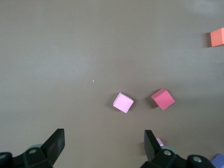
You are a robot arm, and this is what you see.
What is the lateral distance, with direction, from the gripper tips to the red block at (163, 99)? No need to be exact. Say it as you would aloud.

two hundred fifteen millimetres right

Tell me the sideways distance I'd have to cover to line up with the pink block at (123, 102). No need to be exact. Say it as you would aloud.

fifty-one millimetres right

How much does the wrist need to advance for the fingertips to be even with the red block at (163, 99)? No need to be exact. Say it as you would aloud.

three hundred eighty-nine millimetres

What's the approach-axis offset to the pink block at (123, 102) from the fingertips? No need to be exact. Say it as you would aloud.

three hundred eighty-eight millimetres

